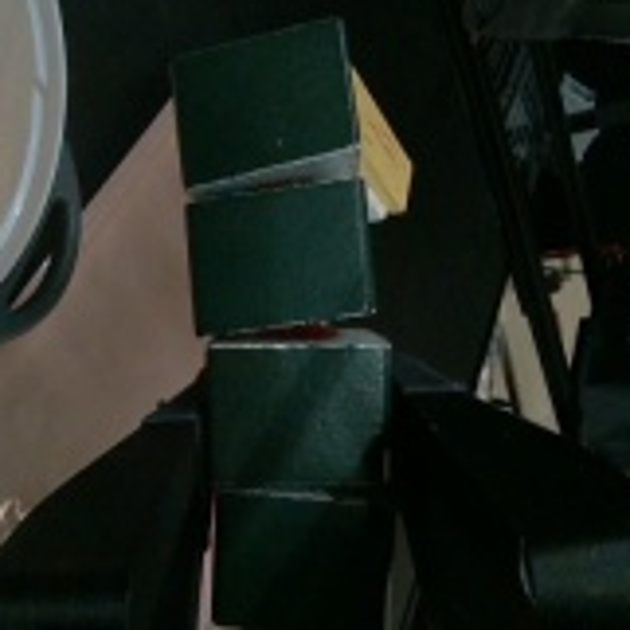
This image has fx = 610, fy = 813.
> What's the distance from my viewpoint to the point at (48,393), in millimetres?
214 millimetres.
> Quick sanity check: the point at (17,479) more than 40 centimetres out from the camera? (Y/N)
N.
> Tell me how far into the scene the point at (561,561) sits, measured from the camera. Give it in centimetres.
7.5 centimetres.
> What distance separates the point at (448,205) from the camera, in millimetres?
465 millimetres.
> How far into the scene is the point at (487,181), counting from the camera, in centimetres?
52.2 centimetres.
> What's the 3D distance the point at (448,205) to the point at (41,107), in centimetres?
35.0 centimetres.
